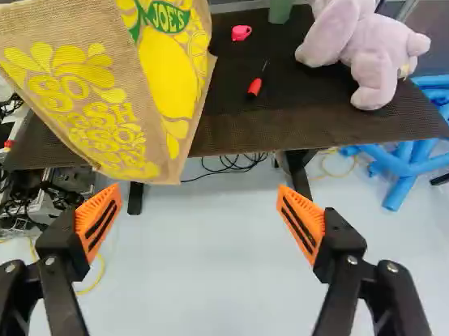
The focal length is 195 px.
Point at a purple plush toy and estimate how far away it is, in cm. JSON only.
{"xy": [366, 40], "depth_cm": 41.9}
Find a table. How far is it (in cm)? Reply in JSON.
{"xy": [288, 121], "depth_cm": 46.8}
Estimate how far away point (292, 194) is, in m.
0.16
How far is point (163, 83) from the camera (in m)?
0.40
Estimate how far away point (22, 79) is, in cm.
23.3
